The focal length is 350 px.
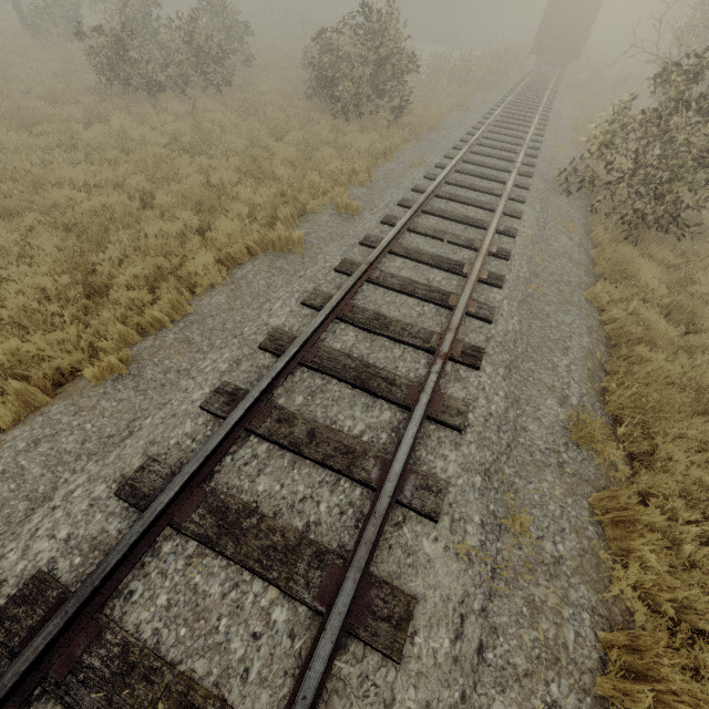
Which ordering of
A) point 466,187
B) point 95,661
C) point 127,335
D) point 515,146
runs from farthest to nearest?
point 515,146
point 466,187
point 127,335
point 95,661

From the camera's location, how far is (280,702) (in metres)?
2.18

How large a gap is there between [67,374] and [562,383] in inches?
240

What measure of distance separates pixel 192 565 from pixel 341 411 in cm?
181

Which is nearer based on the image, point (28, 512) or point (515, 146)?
point (28, 512)

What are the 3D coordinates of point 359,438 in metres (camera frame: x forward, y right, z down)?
(3.53, 0.05, 0.83)

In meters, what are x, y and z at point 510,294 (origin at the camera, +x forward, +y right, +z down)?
(5.59, 2.46, -0.95)

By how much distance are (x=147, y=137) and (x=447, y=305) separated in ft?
31.3

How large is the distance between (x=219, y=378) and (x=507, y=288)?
14.8 feet

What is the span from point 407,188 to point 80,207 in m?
6.71

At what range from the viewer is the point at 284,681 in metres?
2.25

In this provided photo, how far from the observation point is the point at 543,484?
3525mm

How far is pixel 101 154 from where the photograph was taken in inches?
343

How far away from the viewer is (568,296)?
6035 mm

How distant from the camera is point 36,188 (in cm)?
718

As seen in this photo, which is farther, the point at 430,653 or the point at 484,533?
the point at 484,533

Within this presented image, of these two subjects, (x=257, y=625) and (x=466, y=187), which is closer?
(x=257, y=625)

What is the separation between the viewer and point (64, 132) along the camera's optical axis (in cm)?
966

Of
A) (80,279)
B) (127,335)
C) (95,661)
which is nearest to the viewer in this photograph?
(95,661)

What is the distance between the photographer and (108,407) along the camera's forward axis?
3.67 metres

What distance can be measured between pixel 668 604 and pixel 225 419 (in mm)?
4295

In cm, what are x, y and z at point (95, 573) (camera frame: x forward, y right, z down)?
(236, -172, 145)

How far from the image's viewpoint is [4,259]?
5258 mm
